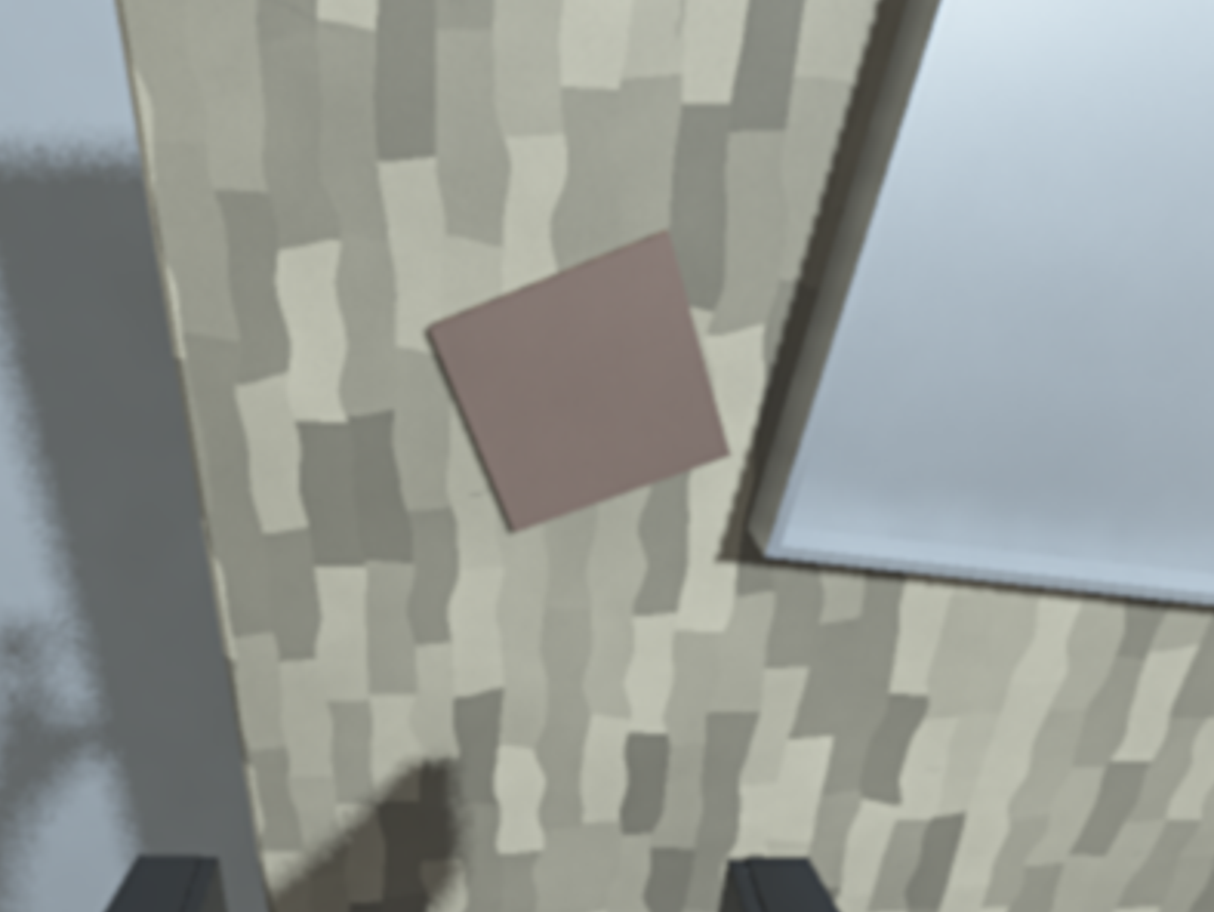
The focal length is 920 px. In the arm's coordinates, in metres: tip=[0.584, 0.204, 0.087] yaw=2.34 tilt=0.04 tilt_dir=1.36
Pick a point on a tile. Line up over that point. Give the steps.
Tile: at (586, 383)
Spot straight below the gripper: (464, 575)
Gap right in the image ≈ 0.024 m
Gap up in the image ≈ 0.045 m
Image right, in the arm's axes = (cos(yaw), sin(yaw)) = (cos(2.34), sin(2.34)) = (-0.696, 0.718)
Image up, in the arm's axes = (-sin(yaw), cos(yaw)) = (-0.718, -0.696)
Move = gap right × image right + gap up × image up = 0.024 × (-0.696, 0.718) + 0.045 × (-0.718, -0.696) = (-0.049, -0.014) m
Goal = tip + move = (0.584, 0.204) + (-0.049, -0.014) = (0.535, 0.190) m
Distance to move = √((-0.049)² + (-0.014)²) = 0.051 m
Already lined up (within 0.02 m)? 0.051 ≥ 0.02, so no
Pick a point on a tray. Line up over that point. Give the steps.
Tray: at (1156, 229)
Spot straight below the gripper: (464, 575)
Gap right in the image ≈ 0.128 m
Gap up in the image ≈ 0.075 m
Image right, in the arm's axes = (cos(yaw), sin(yaw)) = (cos(2.34), sin(2.34)) = (-0.696, 0.718)
Image up, in the arm's axes = (-sin(yaw), cos(yaw)) = (-0.718, -0.696)
Move = gap right × image right + gap up × image up = 0.128 × (-0.696, 0.718) + 0.075 × (-0.718, -0.696) = (-0.143, 0.040) m
Goal = tip + move = (0.584, 0.204) + (-0.143, 0.040) = (0.441, 0.244) m
Distance to move = √((-0.143)² + 0.040²) = 0.148 m
Already lined up (within 0.02 m)? 0.148 ≥ 0.02, so no
